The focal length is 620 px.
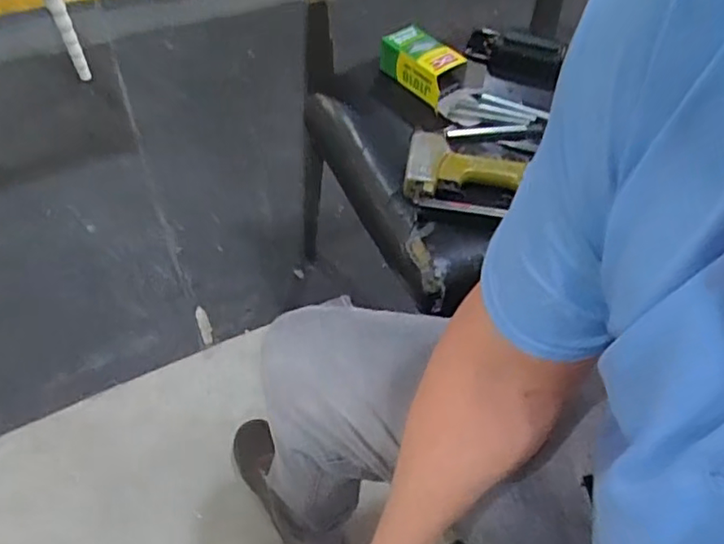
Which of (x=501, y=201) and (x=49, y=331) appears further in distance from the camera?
(x=49, y=331)

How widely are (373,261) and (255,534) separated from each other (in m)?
0.589

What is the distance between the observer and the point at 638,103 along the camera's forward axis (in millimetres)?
236

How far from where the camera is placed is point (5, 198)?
1.374 m

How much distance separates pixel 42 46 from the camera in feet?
5.651

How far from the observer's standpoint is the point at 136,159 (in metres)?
1.531

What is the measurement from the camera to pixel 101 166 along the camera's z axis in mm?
1475

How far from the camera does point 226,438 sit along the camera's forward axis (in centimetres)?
106.1

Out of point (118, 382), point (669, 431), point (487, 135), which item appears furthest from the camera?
point (118, 382)

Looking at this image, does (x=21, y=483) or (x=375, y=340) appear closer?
(x=375, y=340)

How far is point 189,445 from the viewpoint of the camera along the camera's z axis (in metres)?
1.047

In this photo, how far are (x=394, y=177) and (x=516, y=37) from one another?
12.32 inches

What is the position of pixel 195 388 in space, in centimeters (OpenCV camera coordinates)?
(-29.7, 20.9, 111.1)

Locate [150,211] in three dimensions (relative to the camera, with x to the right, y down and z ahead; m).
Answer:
(-0.505, -0.145, 1.482)

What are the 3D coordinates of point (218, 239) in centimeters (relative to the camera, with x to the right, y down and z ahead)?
(-30.8, -7.1, 133.4)

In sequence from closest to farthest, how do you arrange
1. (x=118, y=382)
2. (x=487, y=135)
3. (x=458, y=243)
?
(x=458, y=243), (x=487, y=135), (x=118, y=382)

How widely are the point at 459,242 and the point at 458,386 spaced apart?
327 millimetres

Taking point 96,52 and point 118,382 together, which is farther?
point 96,52

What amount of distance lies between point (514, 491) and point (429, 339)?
0.151 metres

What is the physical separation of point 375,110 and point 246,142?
2.644ft

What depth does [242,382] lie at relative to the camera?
1114 mm

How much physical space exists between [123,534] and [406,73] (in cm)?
81.2

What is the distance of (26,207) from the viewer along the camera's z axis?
137.8 cm
